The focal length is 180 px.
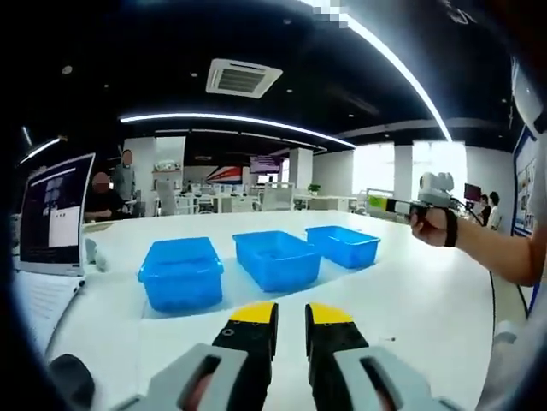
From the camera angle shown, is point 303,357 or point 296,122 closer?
point 303,357

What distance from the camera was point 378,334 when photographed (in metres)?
0.167

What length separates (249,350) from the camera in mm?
61

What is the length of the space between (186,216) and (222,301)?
80.8 cm

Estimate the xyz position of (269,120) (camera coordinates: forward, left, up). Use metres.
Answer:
(3.705, 0.390, 2.372)

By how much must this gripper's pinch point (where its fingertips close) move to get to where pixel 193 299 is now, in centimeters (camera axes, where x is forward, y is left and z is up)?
(8.0, 12.3, -5.3)

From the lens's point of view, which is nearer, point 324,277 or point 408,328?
point 408,328

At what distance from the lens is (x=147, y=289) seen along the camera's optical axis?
0.553 ft

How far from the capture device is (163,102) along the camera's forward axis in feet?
6.987

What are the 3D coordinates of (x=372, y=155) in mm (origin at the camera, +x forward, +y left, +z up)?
(4507, -2469, 1920)

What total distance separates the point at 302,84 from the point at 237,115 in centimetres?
174.3

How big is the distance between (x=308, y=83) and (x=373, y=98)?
46.03 inches

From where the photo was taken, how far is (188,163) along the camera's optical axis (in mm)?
4458

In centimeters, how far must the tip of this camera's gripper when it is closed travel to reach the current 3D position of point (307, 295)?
15.5

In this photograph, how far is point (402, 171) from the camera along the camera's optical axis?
394.3 cm

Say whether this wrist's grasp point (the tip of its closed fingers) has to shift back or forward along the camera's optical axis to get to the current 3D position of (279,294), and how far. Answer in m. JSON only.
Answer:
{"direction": "forward", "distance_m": 0.142}

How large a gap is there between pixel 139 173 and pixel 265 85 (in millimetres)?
3752

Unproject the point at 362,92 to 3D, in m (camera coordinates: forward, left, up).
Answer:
(2.207, -1.262, 2.133)

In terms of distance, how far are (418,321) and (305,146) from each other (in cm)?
551.8

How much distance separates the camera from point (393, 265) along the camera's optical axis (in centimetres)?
36.7

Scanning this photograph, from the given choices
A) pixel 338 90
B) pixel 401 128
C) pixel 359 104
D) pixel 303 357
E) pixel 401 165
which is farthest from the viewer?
pixel 401 165

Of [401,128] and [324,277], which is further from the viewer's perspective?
[401,128]

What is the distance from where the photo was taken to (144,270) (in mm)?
182

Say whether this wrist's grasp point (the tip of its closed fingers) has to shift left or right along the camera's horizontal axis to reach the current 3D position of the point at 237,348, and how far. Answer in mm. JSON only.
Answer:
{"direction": "left", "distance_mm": 19}

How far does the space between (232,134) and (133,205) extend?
3.248 m

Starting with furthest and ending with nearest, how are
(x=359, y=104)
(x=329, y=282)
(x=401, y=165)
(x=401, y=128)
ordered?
1. (x=401, y=165)
2. (x=401, y=128)
3. (x=359, y=104)
4. (x=329, y=282)

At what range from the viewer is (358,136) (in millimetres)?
4333
